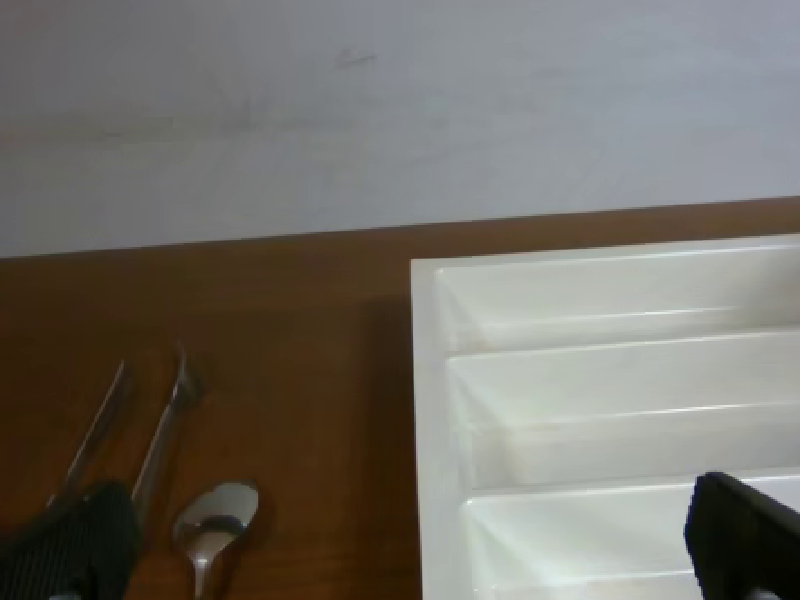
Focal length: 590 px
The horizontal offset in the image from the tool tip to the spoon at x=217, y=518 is 104 millimetres to the left.
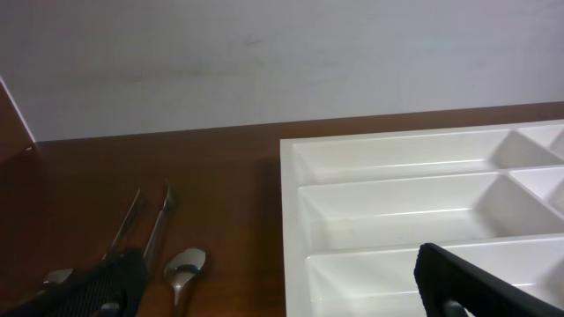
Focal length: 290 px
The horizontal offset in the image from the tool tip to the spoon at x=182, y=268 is 106 millimetres to the left.
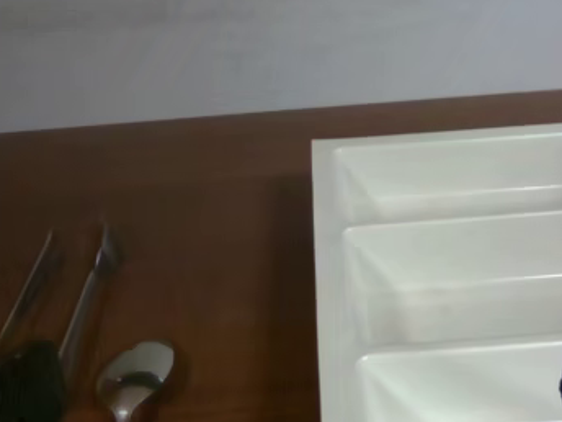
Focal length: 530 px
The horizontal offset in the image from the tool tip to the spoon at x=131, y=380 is 106 millimetres to the left.
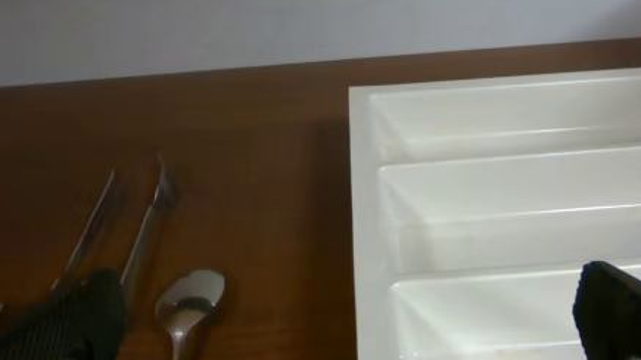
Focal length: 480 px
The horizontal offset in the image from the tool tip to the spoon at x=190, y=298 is 104 millimetres to the left.
